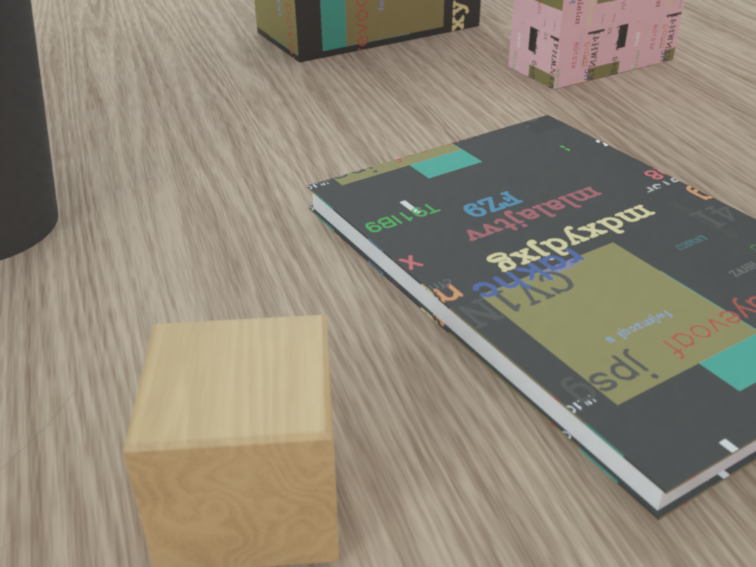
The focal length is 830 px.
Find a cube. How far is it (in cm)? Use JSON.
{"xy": [235, 444], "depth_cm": 17.7}
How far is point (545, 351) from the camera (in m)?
0.252
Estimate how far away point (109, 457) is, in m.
0.233
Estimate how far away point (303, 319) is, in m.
0.211
